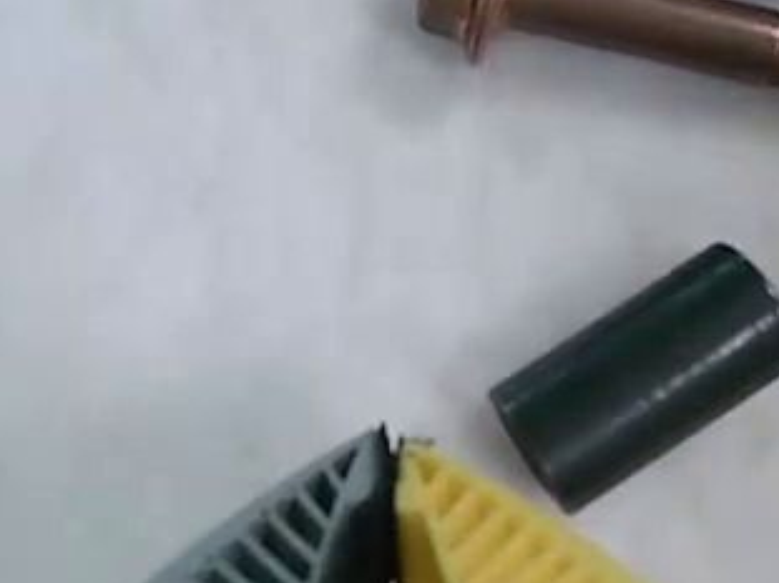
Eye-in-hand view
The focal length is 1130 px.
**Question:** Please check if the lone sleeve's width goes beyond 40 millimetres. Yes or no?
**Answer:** No

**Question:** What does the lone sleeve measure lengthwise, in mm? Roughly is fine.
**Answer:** About 36 millimetres, I think.

